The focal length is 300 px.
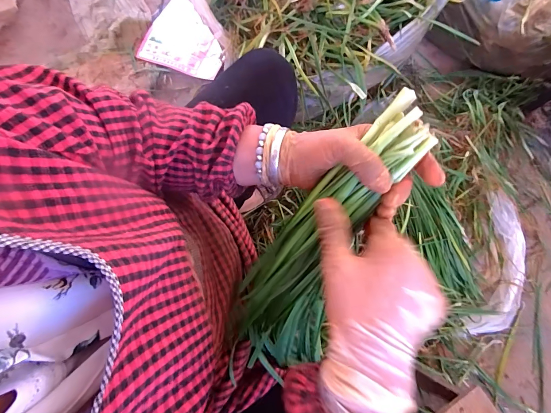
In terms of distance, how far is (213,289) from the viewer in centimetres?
36.4

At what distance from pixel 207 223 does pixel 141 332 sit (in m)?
0.212

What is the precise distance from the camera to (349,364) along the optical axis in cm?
20.6

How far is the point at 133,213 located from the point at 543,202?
45.15 inches

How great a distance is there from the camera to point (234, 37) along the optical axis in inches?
24.88

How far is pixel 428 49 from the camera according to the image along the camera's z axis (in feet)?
3.508

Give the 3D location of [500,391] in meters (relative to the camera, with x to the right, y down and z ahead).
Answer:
(0.596, 0.489, 0.804)

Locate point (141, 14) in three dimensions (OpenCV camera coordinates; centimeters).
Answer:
(-47.0, -67.4, 106.5)

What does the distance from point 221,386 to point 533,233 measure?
993mm

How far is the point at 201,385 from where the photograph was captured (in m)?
0.254

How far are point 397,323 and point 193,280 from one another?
0.181 meters

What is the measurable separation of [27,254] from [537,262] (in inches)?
45.77

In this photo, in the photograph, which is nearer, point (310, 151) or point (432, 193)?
point (310, 151)

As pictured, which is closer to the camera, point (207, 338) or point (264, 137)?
point (207, 338)

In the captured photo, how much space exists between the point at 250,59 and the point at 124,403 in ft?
1.728

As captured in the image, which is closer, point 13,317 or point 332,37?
point 13,317

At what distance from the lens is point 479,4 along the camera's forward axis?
0.798 meters

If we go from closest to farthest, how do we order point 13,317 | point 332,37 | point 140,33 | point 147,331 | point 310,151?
point 13,317 < point 147,331 < point 310,151 < point 332,37 < point 140,33

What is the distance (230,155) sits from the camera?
309 millimetres

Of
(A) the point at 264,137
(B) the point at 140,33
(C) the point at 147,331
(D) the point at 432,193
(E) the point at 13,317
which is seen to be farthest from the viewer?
(B) the point at 140,33

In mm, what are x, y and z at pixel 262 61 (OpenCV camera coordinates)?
(-23, -261, 546)

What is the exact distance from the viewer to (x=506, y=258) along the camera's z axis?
0.848 m

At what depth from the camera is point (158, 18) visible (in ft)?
3.550
